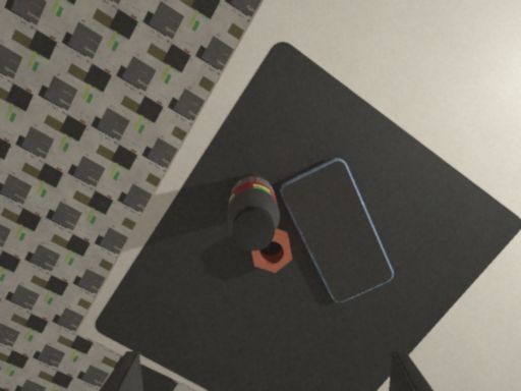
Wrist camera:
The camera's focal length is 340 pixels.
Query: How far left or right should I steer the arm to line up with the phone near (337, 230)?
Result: 7.5 cm to the right, approximately.
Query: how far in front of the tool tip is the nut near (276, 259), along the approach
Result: Estimated 21.6 cm.
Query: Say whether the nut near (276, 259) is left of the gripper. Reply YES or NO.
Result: NO.
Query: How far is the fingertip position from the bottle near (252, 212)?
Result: 12.1 cm, roughly.
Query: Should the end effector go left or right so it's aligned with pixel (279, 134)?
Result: Going by the photo, right.
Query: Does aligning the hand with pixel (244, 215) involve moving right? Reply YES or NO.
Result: NO.
